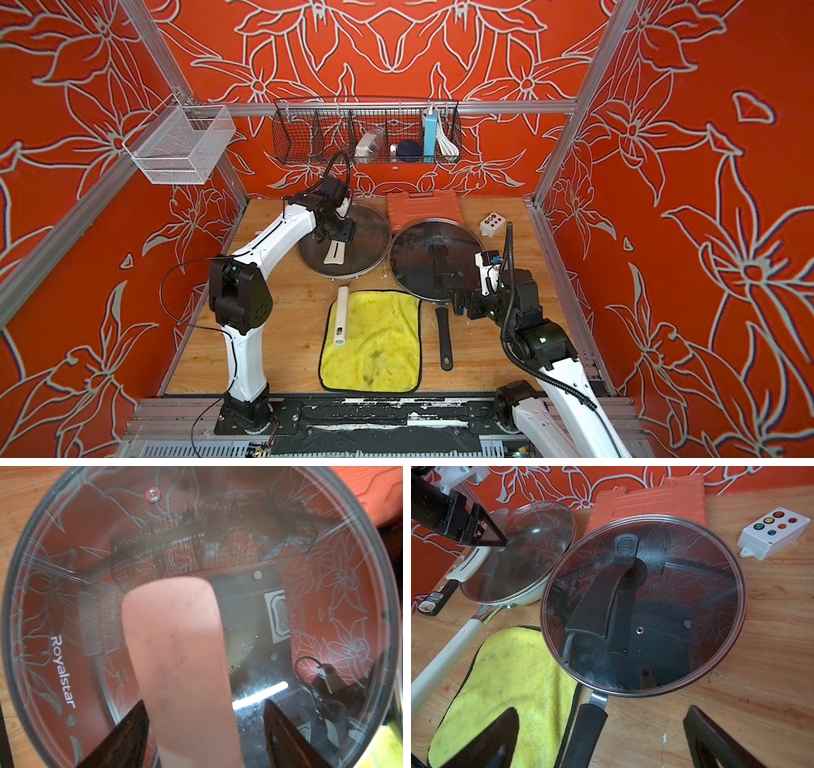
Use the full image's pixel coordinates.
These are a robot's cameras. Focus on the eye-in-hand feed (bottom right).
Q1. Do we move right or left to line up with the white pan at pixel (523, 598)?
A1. left

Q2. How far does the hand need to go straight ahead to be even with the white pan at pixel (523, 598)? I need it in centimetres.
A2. 28.1

